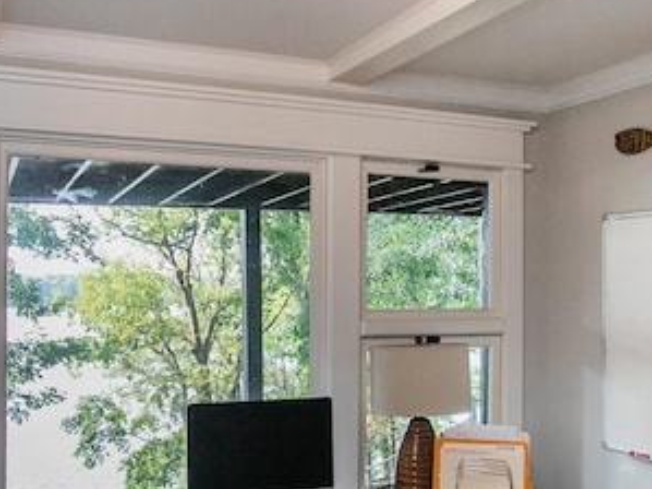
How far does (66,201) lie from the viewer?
2.55 metres

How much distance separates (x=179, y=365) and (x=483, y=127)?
1602mm

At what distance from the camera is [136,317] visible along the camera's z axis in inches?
103

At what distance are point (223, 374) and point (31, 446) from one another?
28.5 inches

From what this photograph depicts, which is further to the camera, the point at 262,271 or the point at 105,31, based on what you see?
the point at 262,271

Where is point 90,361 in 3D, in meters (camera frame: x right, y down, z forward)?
(-0.84, 0.42, 2.52)

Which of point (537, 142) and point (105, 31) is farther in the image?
point (537, 142)

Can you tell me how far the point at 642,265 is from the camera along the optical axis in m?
2.74

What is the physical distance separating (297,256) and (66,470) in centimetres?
117

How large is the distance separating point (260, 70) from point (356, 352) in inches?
43.5

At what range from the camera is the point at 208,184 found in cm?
278

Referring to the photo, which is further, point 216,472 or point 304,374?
point 304,374

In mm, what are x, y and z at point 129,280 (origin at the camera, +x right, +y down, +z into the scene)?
(-715, 135, 2617)

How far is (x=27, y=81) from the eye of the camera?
2424 mm

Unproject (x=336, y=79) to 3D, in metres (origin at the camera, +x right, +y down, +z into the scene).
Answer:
(0.03, -0.58, 2.71)

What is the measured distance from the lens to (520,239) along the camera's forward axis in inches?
126

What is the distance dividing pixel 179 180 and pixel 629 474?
6.66ft

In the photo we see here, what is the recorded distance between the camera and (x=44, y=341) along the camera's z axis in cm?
246

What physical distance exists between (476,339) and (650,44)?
1.28 m

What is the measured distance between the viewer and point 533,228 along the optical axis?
10.6 ft

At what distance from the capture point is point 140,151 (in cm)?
263
